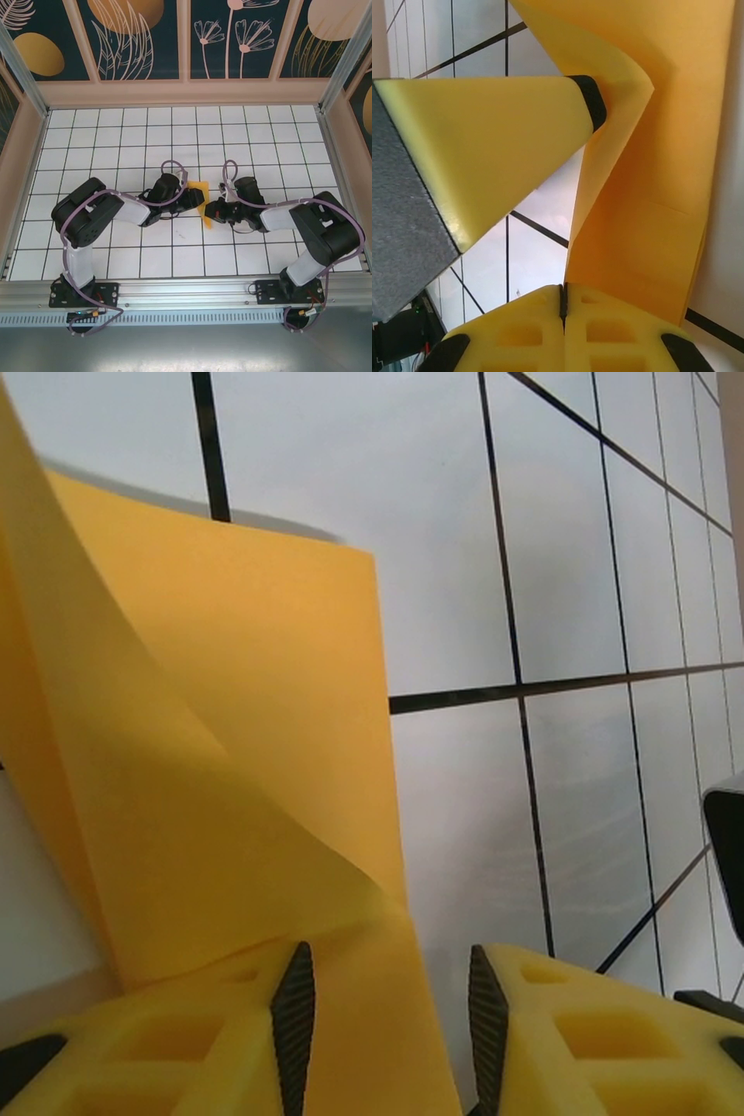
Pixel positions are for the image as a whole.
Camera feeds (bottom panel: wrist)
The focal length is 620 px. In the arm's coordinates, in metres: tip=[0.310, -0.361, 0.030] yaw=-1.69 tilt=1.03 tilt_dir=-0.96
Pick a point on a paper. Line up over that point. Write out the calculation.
Paper: at (199, 758)
Spot straight below the gripper: (321, 958)
Offset right in the picture: about -0.027 m
Offset up in the picture: about 0.032 m
Picture right, in the arm's axes = (cos(yaw), sin(yaw)) = (cos(-1.69), sin(-1.69)) = (-0.119, -0.993)
Picture up, in the arm's axes = (-sin(yaw), cos(yaw)) = (0.993, -0.119)
Move = offset right * picture right + offset up * picture up = -0.027 * (-0.119, -0.993) + 0.032 * (0.993, -0.119) = (0.035, 0.023) m
New position = tip + move = (0.310, -0.361) + (0.035, 0.023) = (0.345, -0.338) m
Length of the move = sqrt(0.035^2 + 0.023^2) = 0.042 m
Lined up to begin with (within 0.02 m)? 0.042 >= 0.02, so no
